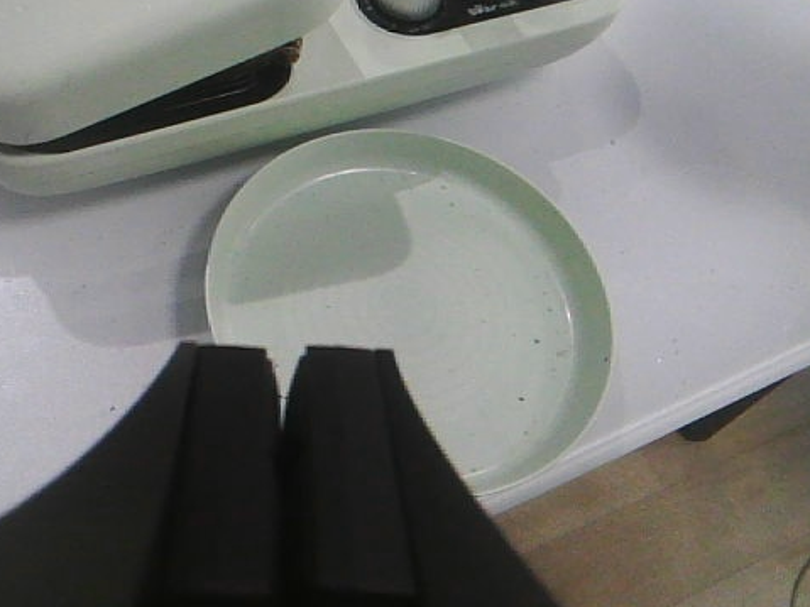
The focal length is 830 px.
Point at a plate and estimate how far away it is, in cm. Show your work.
Position in the image: (371, 239)
Edge pixels: (239, 192), (602, 391)
Span in the image = sqrt((602 - 239)^2 + (391 - 192)^2) = 414 px
True span ≈ 18.5 cm
Distance from the camera = focal length * true span / span in the image = 830 * 18.5 / 414 = 37.1 cm
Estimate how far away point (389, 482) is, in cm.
8.4
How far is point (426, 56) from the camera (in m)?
0.403
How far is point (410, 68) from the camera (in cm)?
39.9
